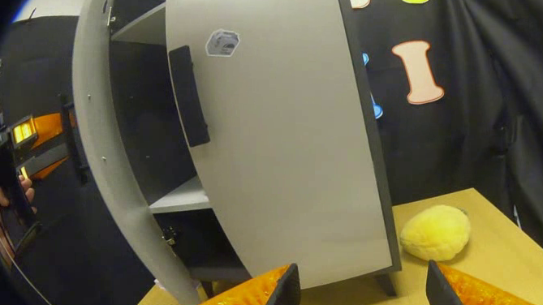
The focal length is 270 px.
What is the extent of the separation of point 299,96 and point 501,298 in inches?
12.51

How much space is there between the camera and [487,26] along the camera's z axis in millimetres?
651

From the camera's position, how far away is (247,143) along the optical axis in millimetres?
351

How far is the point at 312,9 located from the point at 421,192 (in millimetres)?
959

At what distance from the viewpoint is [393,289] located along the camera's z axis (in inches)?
17.11

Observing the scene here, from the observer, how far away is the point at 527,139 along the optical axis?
1.939 ft

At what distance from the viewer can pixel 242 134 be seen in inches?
13.67

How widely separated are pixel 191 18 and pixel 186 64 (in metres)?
0.091

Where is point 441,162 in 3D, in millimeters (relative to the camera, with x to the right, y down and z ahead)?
(695, 46, 908)

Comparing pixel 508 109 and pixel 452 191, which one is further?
pixel 452 191

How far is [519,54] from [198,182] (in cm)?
112.3

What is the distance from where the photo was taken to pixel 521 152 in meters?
0.632

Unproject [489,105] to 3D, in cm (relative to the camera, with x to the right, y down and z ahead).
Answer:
(84.0, -23.1, 75.0)

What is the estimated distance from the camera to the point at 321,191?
1.202 ft

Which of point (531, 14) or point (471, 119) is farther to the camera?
point (471, 119)

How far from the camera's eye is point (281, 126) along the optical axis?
34.3 centimetres

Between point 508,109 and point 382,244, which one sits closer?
point 382,244

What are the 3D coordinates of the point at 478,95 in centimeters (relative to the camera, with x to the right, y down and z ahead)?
(82.6, -29.0, 79.6)

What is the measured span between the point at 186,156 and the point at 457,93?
1.066 metres

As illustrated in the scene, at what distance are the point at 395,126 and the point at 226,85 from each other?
0.799 m

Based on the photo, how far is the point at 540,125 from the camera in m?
0.489

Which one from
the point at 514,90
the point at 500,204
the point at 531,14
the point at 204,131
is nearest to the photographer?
the point at 204,131

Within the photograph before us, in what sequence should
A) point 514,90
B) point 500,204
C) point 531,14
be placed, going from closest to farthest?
point 531,14, point 514,90, point 500,204
